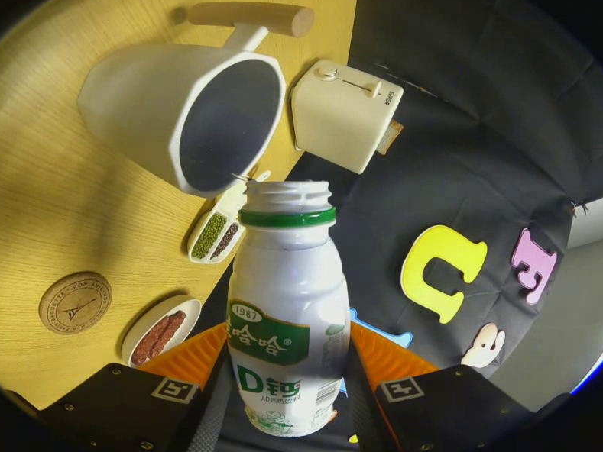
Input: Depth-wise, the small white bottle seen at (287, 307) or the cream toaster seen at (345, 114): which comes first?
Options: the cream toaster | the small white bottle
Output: the small white bottle
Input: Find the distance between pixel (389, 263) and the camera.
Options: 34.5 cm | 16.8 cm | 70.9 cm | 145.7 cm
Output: 70.9 cm
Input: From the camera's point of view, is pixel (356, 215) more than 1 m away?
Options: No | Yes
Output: No
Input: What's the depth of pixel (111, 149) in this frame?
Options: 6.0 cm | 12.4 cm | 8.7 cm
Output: 12.4 cm
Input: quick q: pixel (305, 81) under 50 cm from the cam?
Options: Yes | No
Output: Yes
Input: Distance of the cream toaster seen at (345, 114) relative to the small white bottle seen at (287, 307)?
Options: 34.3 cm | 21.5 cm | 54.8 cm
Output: 34.3 cm
